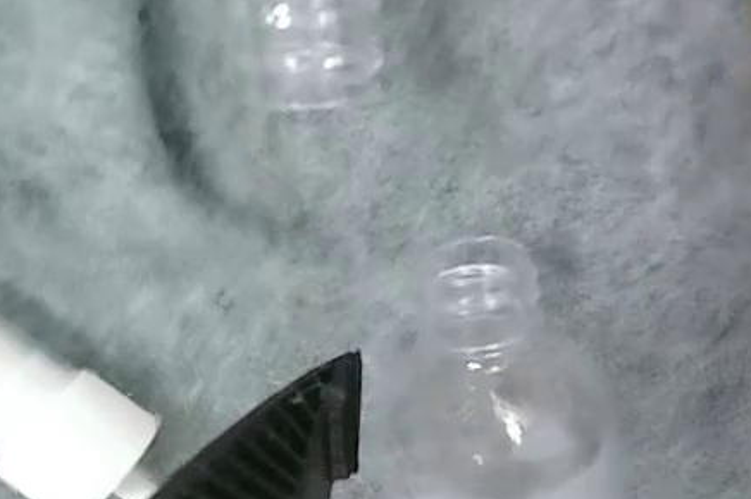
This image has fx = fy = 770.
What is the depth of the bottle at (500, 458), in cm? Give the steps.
Actual size: about 4.8 cm
Opposite edges: (387, 469), (617, 448)
Apparent size = sqrt((617 - 387)^2 + (469 - 448)^2) = 231 px
Depth = focal length * actual size / apparent size = 770 * 4.8 / 231 = 16.0 cm
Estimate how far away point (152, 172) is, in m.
0.132
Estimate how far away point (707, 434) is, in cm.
16.4
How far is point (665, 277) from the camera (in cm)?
14.8
